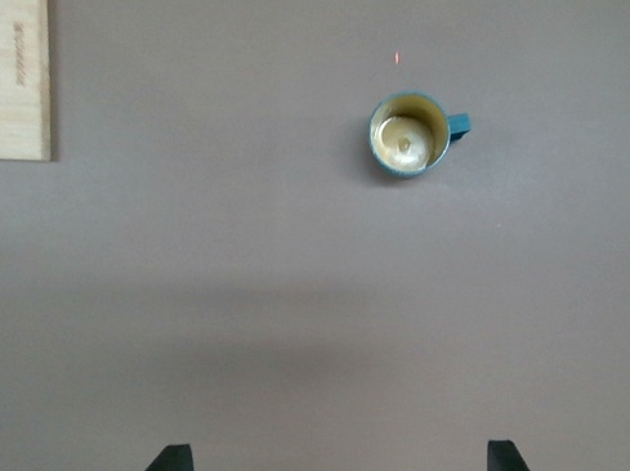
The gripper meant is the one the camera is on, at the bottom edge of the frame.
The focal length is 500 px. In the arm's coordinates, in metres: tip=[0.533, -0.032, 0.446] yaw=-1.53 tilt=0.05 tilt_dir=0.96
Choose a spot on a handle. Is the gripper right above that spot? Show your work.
Handle: pixel (458, 122)
Spot straight below the gripper: (377, 287)
Gap right in the picture: about 0.092 m
Gap up in the picture: about 0.185 m
Picture right, in the arm's axes = (cos(yaw), sin(yaw)) = (cos(-1.53), sin(-1.53)) = (0.041, -0.999)
Picture up, in the arm's axes = (-sin(yaw), cos(yaw)) = (0.999, 0.041)
Move = gap right * picture right + gap up * picture up = 0.092 * (0.041, -0.999) + 0.185 * (0.999, 0.041) = (0.189, -0.084) m
New position = tip + move = (0.533, -0.032) + (0.189, -0.084) = (0.722, -0.116) m
Length of the move = sqrt(0.189^2 + (-0.084)^2) = 0.207 m
Lined up (within 0.02 m)? 0.207 >= 0.02, so no
